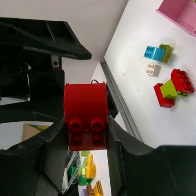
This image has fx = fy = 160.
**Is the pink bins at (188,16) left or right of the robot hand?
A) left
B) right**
B)

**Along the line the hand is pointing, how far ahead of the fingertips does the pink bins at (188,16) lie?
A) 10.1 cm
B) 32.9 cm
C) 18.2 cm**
B)

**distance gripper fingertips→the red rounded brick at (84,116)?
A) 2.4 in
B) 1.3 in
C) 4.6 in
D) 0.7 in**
B)

